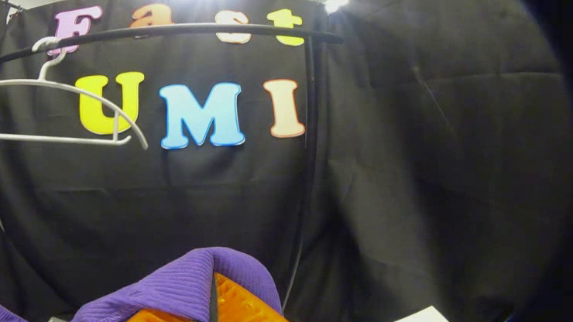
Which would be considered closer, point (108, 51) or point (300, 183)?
point (108, 51)

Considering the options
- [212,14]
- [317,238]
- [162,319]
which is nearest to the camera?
[162,319]

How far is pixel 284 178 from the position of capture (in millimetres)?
1163

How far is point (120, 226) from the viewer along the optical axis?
32.80 inches

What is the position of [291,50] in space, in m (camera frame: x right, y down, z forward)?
(0.063, -0.627, 1.158)

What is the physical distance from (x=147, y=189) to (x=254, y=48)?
881mm

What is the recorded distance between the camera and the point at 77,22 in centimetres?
67.5

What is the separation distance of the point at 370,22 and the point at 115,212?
1.50m

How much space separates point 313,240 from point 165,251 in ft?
2.46

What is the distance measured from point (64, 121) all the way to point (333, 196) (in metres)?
1.26

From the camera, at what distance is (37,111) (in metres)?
0.63

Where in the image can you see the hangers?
(33, 111)

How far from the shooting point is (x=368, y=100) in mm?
1071

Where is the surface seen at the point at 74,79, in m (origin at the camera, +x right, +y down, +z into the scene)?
(-0.861, -0.415, 0.708)

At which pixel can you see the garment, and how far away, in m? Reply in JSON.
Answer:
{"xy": [173, 286], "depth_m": 0.099}

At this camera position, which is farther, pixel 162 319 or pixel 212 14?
pixel 212 14

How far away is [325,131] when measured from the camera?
1.23 meters

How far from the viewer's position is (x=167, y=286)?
0.321ft

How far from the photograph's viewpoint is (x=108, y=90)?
78.8 centimetres
